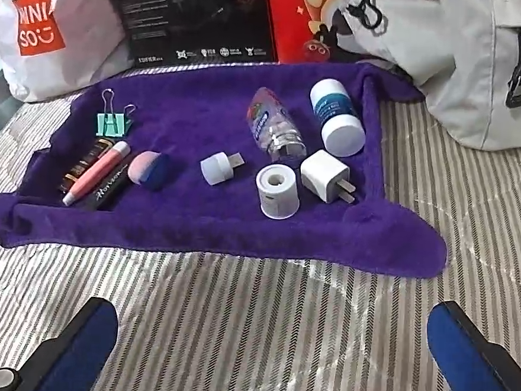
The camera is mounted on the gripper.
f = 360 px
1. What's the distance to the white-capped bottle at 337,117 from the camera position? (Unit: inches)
roughly 11.6 in
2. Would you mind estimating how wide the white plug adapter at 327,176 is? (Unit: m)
roughly 0.043 m
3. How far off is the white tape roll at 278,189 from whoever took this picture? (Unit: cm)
roughly 25.9 cm
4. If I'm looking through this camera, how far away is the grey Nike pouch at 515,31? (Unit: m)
roughly 0.216 m
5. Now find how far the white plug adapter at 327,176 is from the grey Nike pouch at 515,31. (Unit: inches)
roughly 7.6 in
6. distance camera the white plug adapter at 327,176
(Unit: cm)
roughly 26.5 cm
